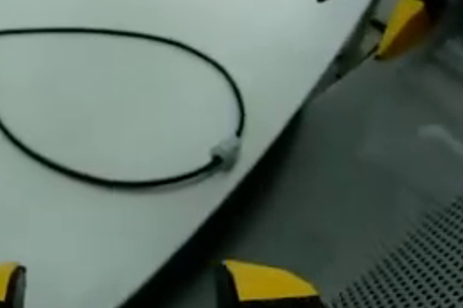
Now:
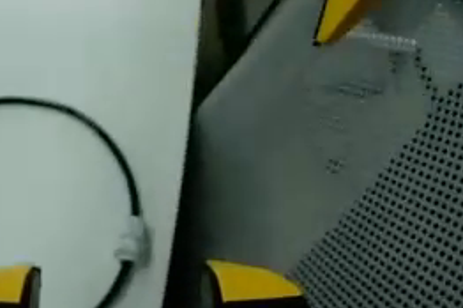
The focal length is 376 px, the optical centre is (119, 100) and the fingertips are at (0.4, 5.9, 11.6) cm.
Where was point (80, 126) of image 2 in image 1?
[220, 77]
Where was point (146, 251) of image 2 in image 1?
[233, 161]
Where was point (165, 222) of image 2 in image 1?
[254, 151]
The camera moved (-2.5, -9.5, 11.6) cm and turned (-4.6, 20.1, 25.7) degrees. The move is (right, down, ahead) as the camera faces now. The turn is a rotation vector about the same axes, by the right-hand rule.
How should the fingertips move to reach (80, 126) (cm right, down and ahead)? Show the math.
In image 1: (220, 77)
Lens distortion: small
Without the rotation = (220, 77) rotated by (4.6, -20.1, -25.7) degrees = (64, 36)
Parallax in y = 36 - 126 = -90 px
Pixels from centre = 36 - 100 = -64 px
Depth = (focal length * move down - pixels from centre * move ahead) / parallax = (376 * (-9.5) - (-64) * 11.6) / (-90) = (-3572 - (-742.4)) / (-90) = -2829.6 / (-90) = 31.4 cm
Right of the camera = (x - centre x) * depth / focal length = (80 - 119) * 31.4 / 376 = -3.3 cm
Down from the camera = (y - centre y) * depth / focal length = (126 - 100) * 31.4 / 376 = 2.2 cm
Offset = (right, down, depth) - fingertips = (-3.3, 2.2, 31.4) - (0.4, 5.9, 11.6) = (-3.7, -3.7, 19.8) cm
Between the fingers? no
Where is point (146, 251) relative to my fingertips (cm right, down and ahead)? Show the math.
In image 1: (233, 161)
Lens distortion: small
Without the rotation = (233, 161) rotated by (4.6, -20.1, -25.7) degrees = (109, 105)
Parallax in y = 105 - 251 = -146 px
Pixels from centre = 105 - 100 = 5 px
Depth = (focal length * move down - pixels from centre * move ahead) / parallax = (376 * (-9.5) - 5 * 11.6) / (-146) = (-3572 - 58) / (-146) = -3630 / (-146) = 24.9 cm
Right of the camera ~ 1.9 cm
Down from the camera ~ 10.6 cm
Offset = (right, down, depth) - fingertips = (1.9, 10.6, 24.9) - (0.4, 5.9, 11.6) = (1.5, 4.7, 13.3) cm
Between the fingers? no
